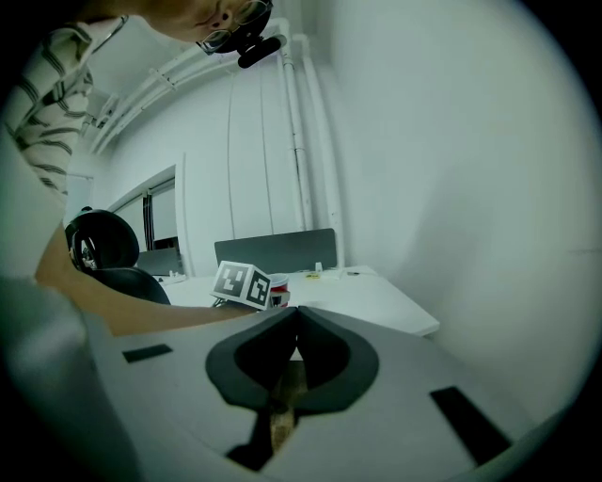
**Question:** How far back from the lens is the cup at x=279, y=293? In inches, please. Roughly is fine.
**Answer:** Roughly 13 in.

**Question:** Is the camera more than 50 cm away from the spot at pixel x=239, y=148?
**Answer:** Yep.

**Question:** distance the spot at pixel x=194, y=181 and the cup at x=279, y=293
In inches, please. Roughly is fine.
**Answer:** Roughly 48 in.

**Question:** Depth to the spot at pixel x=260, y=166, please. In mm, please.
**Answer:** Roughly 946 mm.

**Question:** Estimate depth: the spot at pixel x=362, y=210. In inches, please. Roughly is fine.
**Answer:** Roughly 36 in.

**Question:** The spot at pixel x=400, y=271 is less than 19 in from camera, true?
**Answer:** Nope.

